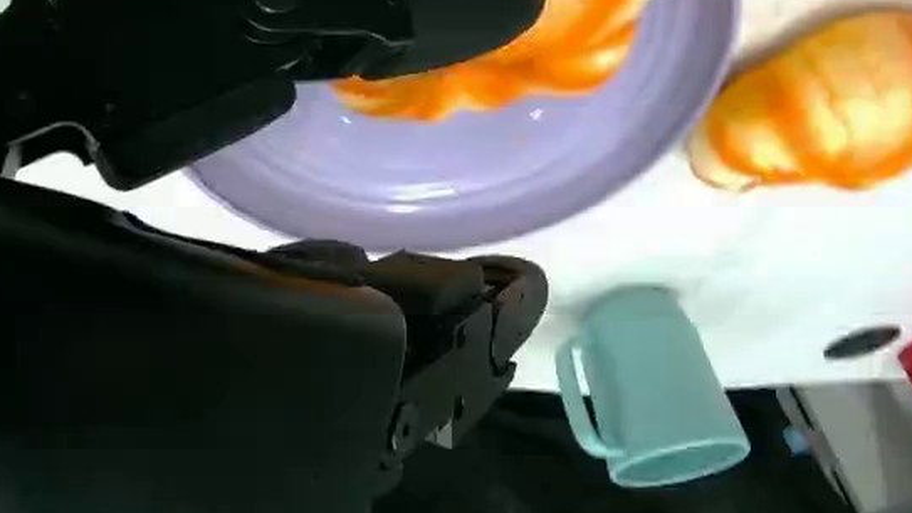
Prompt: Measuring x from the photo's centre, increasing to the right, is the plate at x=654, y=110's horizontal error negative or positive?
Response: positive

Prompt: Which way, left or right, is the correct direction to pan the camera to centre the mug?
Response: right

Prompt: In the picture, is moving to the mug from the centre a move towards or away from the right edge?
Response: towards

